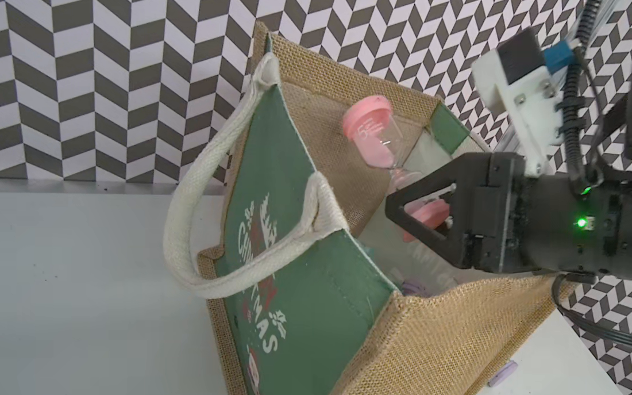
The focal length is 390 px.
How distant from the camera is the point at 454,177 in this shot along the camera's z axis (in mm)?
224

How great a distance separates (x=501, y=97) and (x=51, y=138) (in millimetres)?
409

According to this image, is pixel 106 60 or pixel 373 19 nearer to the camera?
pixel 106 60

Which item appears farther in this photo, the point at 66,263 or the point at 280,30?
the point at 280,30

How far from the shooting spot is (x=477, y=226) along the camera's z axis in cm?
20.7

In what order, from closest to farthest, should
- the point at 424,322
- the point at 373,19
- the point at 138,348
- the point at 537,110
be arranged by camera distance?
the point at 424,322 → the point at 537,110 → the point at 138,348 → the point at 373,19

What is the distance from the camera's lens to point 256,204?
292 mm

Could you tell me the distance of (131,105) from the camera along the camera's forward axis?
447 millimetres

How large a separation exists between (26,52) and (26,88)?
31 millimetres

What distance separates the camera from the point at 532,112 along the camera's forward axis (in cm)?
21.8

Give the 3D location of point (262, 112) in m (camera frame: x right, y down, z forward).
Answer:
(-0.030, -0.050, 0.277)

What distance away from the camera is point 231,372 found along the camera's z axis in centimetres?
34.4

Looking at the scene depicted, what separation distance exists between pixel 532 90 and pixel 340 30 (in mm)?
295

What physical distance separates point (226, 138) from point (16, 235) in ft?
0.77

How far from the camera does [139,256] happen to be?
1.382ft

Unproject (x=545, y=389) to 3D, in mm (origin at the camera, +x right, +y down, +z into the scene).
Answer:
(310, 246, 446)

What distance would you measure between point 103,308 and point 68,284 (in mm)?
34

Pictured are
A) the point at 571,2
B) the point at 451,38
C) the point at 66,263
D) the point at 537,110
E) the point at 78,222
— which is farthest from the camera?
the point at 571,2

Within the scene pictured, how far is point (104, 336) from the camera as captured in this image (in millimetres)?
355

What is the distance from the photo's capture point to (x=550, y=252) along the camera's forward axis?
189mm

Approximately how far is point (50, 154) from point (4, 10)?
120 millimetres

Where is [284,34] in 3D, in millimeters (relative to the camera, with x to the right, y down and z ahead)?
(-25, -160, 453)

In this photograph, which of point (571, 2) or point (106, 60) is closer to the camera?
point (106, 60)
